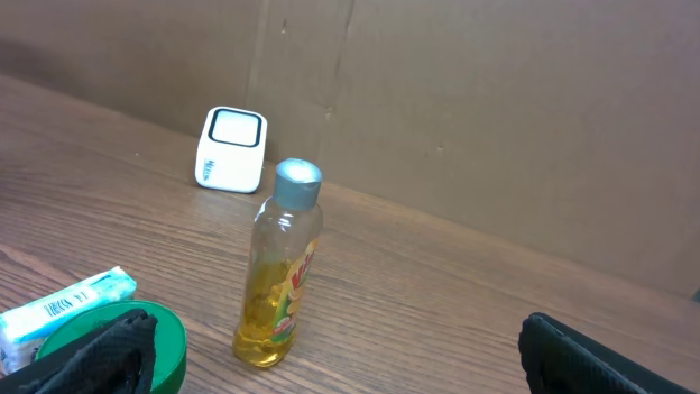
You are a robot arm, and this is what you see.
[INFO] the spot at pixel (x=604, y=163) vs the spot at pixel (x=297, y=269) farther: spot at pixel (x=604, y=163)
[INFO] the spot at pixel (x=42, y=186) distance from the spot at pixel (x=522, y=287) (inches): 24.1
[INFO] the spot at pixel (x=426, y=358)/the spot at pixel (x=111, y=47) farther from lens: spot at pixel (x=111, y=47)
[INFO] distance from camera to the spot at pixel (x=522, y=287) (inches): 19.4
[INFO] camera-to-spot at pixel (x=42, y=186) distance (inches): 16.5
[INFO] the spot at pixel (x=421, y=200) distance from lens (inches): 24.9
